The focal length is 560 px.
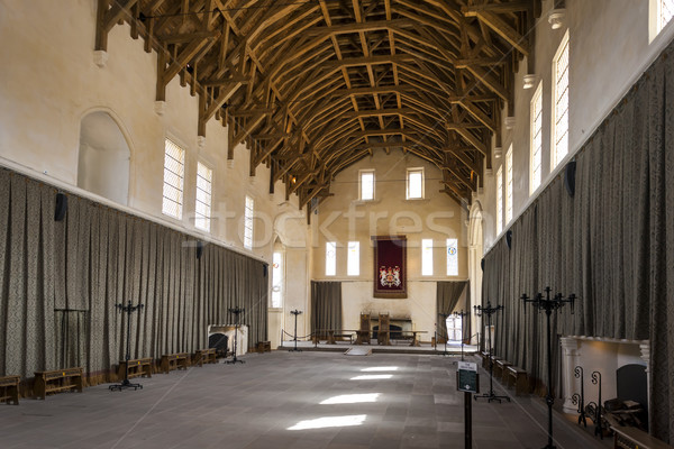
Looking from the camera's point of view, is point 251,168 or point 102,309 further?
point 251,168

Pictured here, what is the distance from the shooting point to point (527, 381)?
1001 centimetres

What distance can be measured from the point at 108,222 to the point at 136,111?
2.79 meters

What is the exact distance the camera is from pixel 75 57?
10.5 metres

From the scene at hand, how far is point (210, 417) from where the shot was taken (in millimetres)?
7488

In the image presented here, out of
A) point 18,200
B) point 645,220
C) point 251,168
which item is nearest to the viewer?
point 645,220

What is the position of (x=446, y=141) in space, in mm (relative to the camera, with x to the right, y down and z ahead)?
(4523, -3410, 23062)

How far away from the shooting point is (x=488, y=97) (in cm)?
1605

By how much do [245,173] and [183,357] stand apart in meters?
8.02

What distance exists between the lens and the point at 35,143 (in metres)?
9.38

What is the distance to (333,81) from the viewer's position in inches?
824

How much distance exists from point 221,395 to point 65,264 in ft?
12.3

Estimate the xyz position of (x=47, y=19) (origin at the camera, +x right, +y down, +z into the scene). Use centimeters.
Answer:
(-501, -355, 967)

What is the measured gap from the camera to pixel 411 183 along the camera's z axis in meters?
29.3

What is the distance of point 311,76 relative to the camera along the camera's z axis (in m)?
20.1

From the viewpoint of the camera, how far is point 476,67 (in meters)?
14.4

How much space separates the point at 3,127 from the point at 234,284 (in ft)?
35.9

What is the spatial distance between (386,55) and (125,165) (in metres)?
10.4

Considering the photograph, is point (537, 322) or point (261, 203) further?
point (261, 203)

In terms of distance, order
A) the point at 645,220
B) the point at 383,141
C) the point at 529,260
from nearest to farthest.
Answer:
the point at 645,220
the point at 529,260
the point at 383,141

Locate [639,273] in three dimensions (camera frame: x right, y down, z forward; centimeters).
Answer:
(289, 47, 534)

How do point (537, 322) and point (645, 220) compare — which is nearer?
point (645, 220)

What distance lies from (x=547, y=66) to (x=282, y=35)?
9364mm
